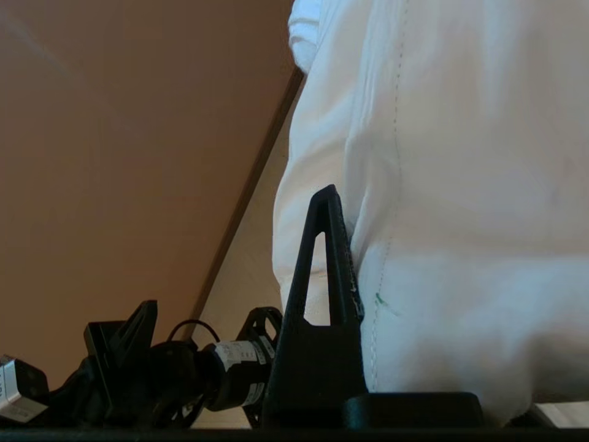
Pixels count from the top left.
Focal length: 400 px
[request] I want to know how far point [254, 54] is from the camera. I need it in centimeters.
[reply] I'd estimate 133.2 cm.
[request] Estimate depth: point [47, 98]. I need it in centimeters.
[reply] 115.6 cm.
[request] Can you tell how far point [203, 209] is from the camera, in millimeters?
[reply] Close to 1575 mm.
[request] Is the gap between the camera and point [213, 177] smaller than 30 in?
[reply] no
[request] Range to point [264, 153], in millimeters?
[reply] It's 1558 mm away.
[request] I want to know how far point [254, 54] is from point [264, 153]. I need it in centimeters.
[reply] Around 36.8 cm.
